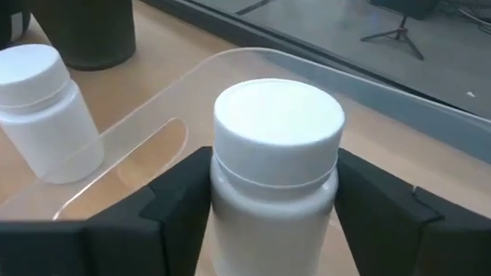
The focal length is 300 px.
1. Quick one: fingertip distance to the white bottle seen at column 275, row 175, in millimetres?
34 mm, roughly.
